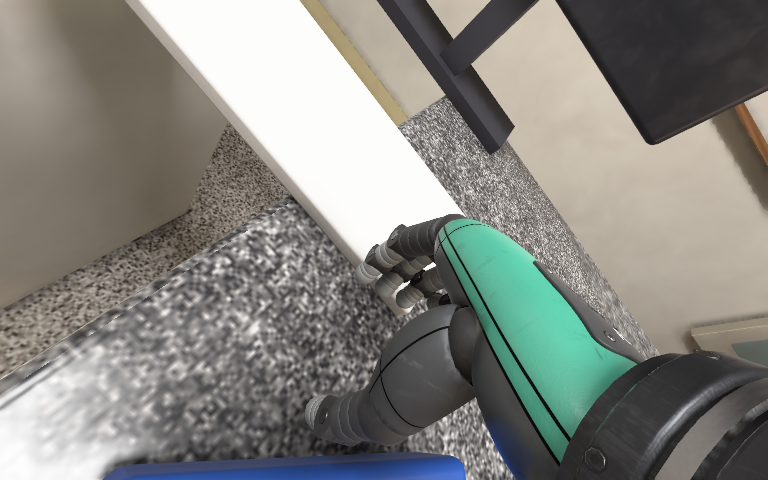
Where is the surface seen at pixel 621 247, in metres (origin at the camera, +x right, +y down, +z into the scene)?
(1.485, 0.047, 2.049)

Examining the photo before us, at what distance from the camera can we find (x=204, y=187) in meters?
1.298

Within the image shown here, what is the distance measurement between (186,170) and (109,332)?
0.892 meters

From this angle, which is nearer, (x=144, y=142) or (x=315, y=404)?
(x=315, y=404)

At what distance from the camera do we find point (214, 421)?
0.170 metres

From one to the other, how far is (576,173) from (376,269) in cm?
212.7

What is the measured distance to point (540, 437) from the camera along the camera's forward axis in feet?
0.217

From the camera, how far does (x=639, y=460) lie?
0.050 meters

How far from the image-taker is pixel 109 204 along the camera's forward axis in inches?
30.47

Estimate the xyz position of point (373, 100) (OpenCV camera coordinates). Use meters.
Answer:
(-0.011, -0.146, 0.344)

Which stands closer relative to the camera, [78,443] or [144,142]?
[78,443]

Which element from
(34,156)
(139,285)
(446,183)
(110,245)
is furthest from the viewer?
(139,285)

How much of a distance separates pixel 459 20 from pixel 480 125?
66.60 inches

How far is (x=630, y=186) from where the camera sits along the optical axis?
1.851 meters

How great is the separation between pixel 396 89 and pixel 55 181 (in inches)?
77.42

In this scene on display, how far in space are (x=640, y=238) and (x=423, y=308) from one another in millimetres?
2251

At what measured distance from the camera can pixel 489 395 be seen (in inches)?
3.11

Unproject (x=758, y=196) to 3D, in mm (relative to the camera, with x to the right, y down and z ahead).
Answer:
(1845, -214, 1615)

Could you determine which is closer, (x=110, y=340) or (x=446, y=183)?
(x=110, y=340)

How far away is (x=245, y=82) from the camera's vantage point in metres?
0.245

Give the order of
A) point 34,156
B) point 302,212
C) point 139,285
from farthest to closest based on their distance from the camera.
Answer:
1. point 139,285
2. point 34,156
3. point 302,212

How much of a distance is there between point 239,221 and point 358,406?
53.29 inches

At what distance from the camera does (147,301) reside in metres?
0.173
